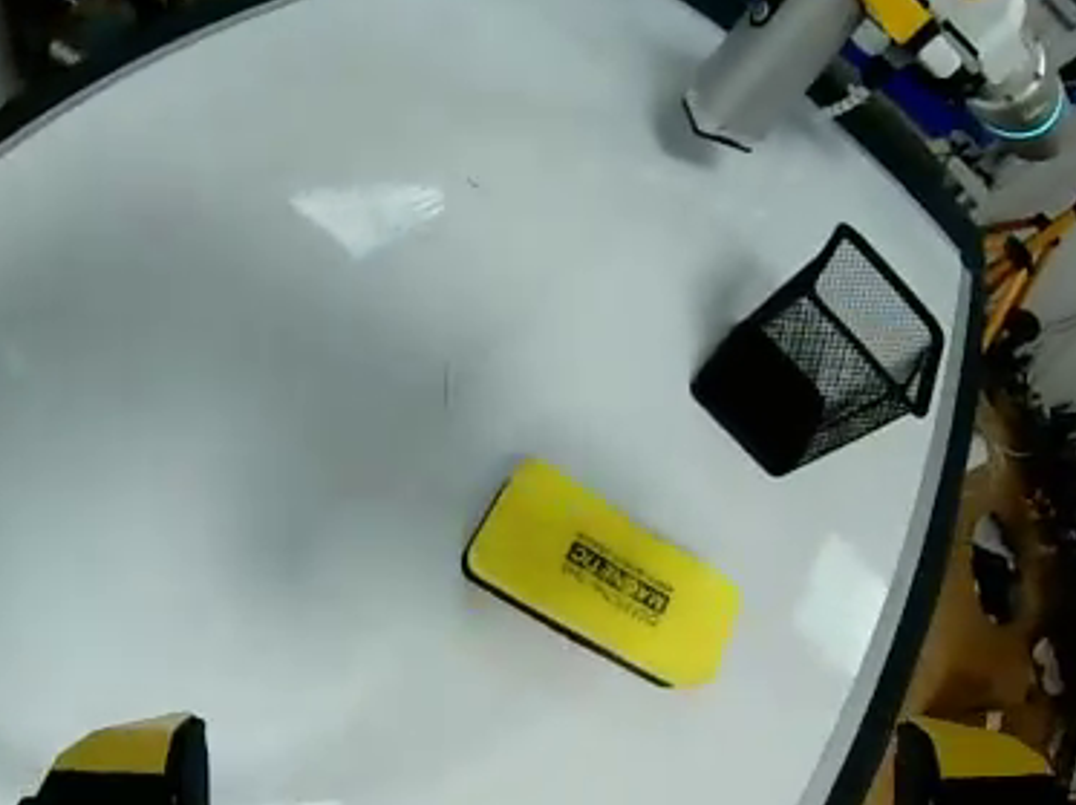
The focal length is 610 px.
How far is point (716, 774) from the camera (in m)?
0.242
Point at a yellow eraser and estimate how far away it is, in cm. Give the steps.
Location: (552, 546)
Opposite edges: (574, 638), (638, 525)
Size in the image = √((638 - 574)² + (638 - 525)²) = 130 px
Real size ≈ 5.0 cm
Distance from the camera = focal length · real size / size in the image = 610 · 5.0 / 130 = 23.5 cm
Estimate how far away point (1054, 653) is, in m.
1.527
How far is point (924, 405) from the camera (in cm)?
22.5
